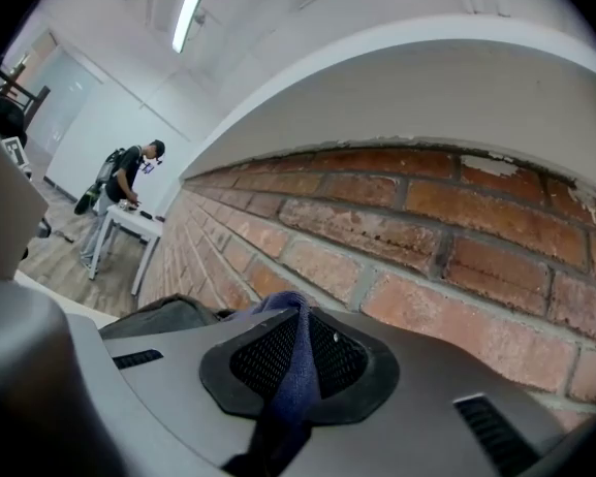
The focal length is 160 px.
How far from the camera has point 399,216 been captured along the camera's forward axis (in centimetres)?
15.0

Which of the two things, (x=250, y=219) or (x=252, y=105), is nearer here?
(x=252, y=105)

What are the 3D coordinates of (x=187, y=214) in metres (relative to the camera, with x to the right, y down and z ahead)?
(-0.657, -0.140, 0.815)

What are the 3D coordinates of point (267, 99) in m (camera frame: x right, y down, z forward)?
(-0.045, -0.196, 0.174)

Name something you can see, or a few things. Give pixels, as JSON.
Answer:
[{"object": "cloth", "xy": [295, 373]}]

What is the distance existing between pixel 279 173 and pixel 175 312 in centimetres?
32.2

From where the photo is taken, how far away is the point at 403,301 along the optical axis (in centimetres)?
11.7

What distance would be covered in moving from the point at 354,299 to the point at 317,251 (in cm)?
7.4

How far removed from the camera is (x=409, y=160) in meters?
0.16

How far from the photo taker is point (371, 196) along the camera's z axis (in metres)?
0.18

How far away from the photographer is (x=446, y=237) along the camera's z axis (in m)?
0.11

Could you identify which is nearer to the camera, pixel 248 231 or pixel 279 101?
pixel 279 101

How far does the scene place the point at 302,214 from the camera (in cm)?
23.7

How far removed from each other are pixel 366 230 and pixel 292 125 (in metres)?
0.19

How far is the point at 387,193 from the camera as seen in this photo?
0.17m

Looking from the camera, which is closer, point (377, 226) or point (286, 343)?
point (286, 343)

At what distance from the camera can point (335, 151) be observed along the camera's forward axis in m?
0.26

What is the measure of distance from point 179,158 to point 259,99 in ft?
10.96
